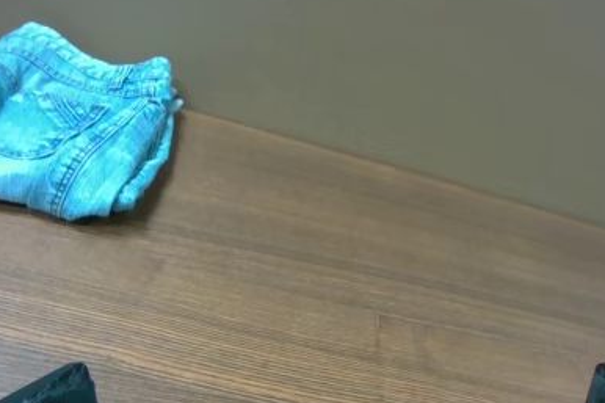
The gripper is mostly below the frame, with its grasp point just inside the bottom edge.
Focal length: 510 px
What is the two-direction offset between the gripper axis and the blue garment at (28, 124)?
Left: 26.7 cm / down: 5.0 cm

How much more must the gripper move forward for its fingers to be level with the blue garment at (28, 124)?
About 34.1 cm

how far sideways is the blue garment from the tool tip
Left: 26.7 cm

